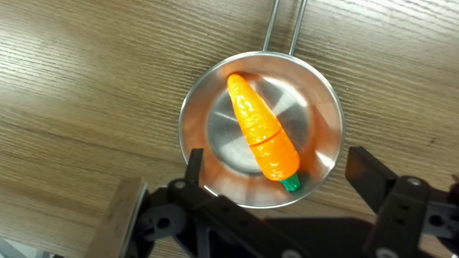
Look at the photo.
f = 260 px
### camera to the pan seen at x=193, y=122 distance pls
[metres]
0.233

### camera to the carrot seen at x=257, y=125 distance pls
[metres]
0.213

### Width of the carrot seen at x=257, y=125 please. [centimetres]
3.2

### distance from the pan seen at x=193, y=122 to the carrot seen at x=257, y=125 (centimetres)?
5.8

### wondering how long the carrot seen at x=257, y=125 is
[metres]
0.115

